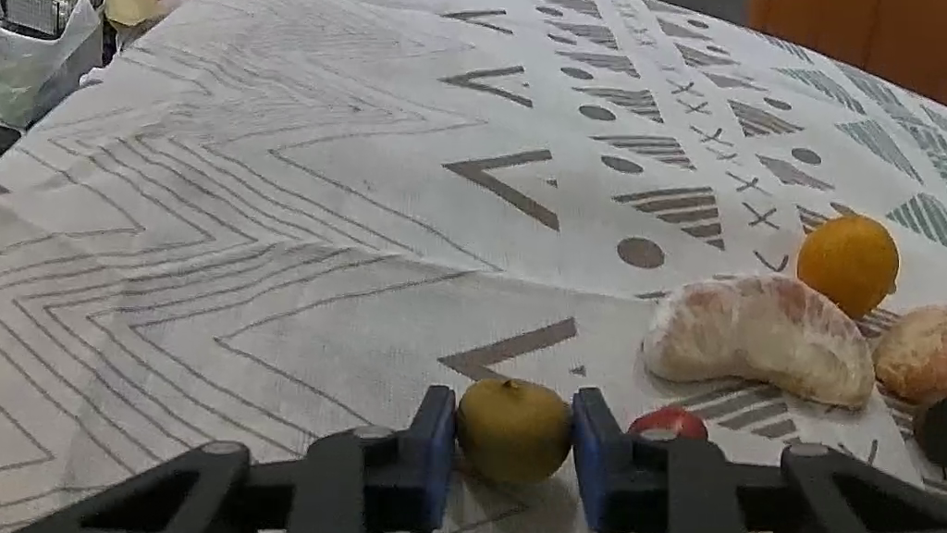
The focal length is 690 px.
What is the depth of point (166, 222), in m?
0.200
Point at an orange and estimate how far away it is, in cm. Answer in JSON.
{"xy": [846, 260], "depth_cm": 24.0}
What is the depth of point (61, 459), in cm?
13.1
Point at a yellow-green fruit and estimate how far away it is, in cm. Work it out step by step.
Position in the image: (512, 423)
Endpoints: (514, 379), (514, 482)
Span in pixels = 482 − 379 = 103 px
Real span ≈ 2.2 cm
Distance = focal length × real span ÷ span in pixels = 690 × 2.2 ÷ 103 = 14.7 cm
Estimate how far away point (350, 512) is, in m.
0.078
